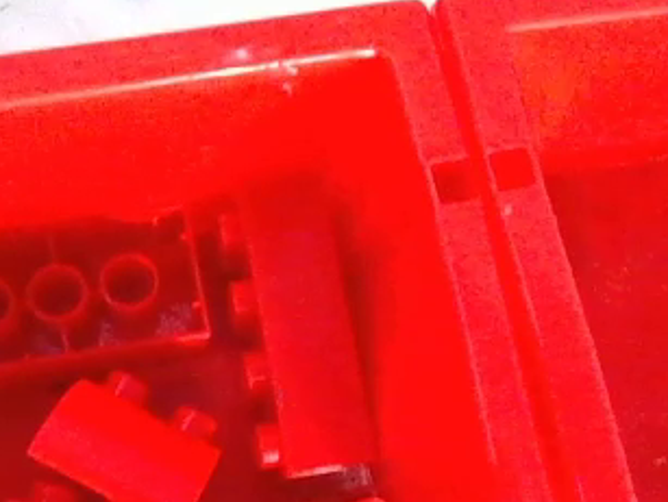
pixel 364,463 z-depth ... 175 millimetres
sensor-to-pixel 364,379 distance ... 181 millimetres
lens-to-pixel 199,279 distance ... 189 millimetres
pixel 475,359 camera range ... 139 millimetres
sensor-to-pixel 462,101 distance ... 151 millimetres
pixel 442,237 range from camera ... 144 millimetres
